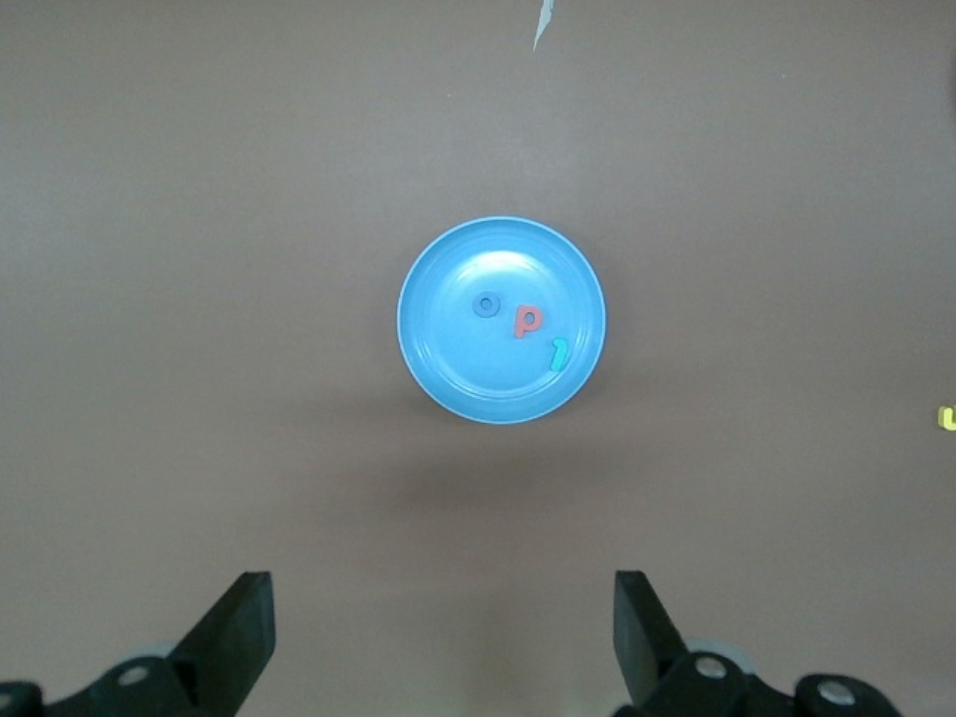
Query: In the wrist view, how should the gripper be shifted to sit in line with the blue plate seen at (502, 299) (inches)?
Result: I'd say 1.1 inches right and 3.6 inches up.
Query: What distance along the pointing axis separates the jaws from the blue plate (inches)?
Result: I'd say 16.0 inches.
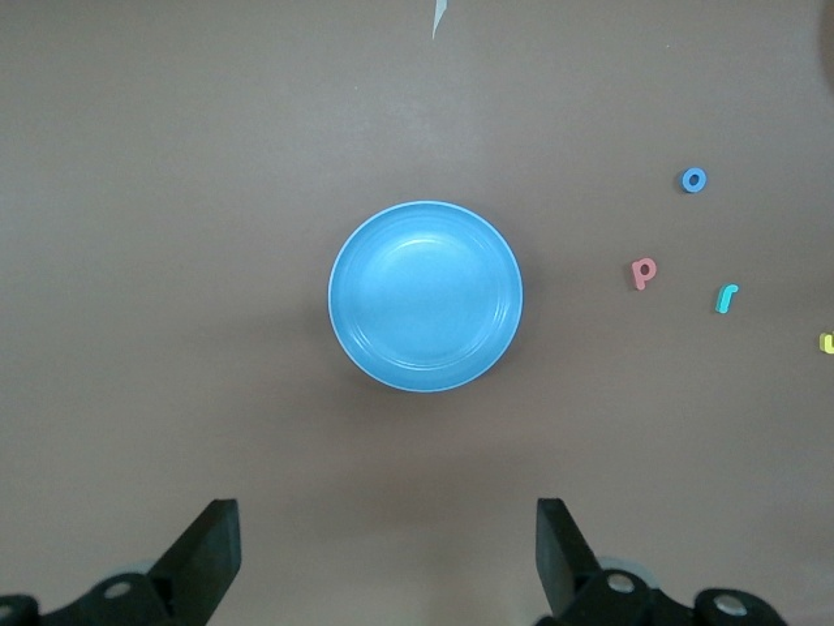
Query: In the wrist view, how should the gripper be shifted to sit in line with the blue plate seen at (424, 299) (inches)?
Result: I'd say 0.5 inches right and 2.0 inches up.
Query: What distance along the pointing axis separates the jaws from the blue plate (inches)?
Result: I'd say 14.7 inches.
